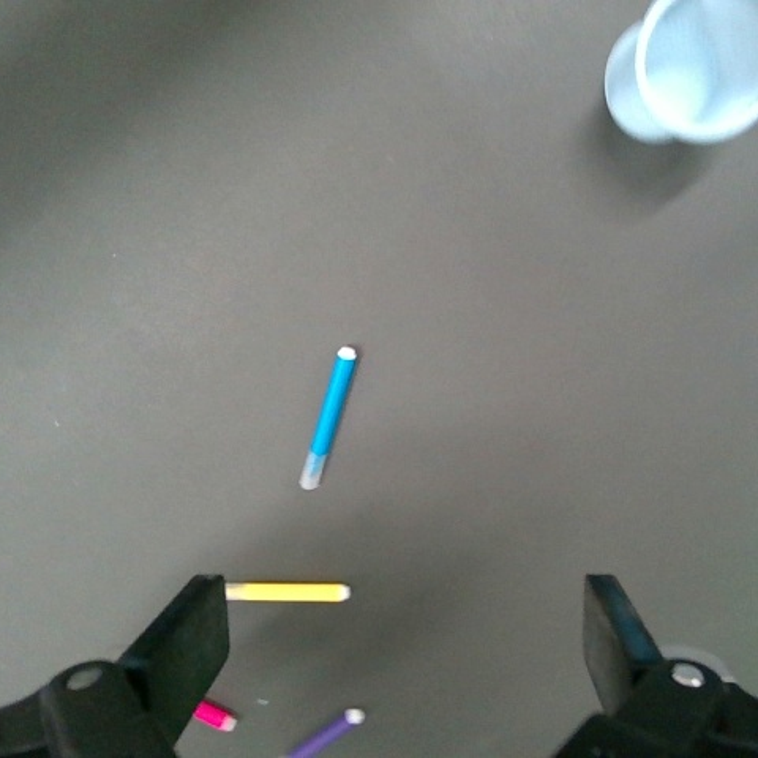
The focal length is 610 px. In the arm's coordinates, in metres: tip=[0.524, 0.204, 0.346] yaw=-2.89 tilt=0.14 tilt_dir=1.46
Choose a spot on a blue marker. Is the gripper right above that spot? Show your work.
Blue marker: at (330, 416)
Going straight down, the gripper lands at: (437, 349)
Gap right in the image ≈ -0.091 m
Gap up in the image ≈ -0.056 m
Image right, in the arm's axes = (cos(yaw), sin(yaw)) = (cos(-2.89), sin(-2.89)) = (-0.969, -0.249)
Image up, in the arm's axes = (-sin(yaw), cos(yaw)) = (0.249, -0.969)
Move = gap right × image right + gap up × image up = -0.091 × (-0.969, -0.249) + (-0.056) × (0.249, -0.969) = (0.074, 0.077) m
Goal = tip + move = (0.524, 0.204) + (0.074, 0.077) = (0.598, 0.281) m
Distance to move = √(0.074² + 0.077²) = 0.107 m
Lined up (within 0.02 m)? 0.107 ≥ 0.02, so no
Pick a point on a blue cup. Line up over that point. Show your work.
Blue cup: at (697, 67)
Going straight down, the gripper lands at: (437, 349)
Gap right in the image ≈ 0.191 m
Gap up in the image ≈ 0.210 m
Image right, in the arm's axes = (cos(yaw), sin(yaw)) = (cos(-2.89), sin(-2.89)) = (-0.969, -0.249)
Image up, in the arm's axes = (-sin(yaw), cos(yaw)) = (0.249, -0.969)
Move = gap right × image right + gap up × image up = 0.191 × (-0.969, -0.249) + 0.210 × (0.249, -0.969) = (-0.133, -0.251) m
Goal = tip + move = (0.524, 0.204) + (-0.133, -0.251) = (0.391, -0.047) m
Distance to move = √((-0.133)² + (-0.251)²) = 0.284 m
Lined up to begin with (within 0.02 m)? 0.284 ≥ 0.02, so no
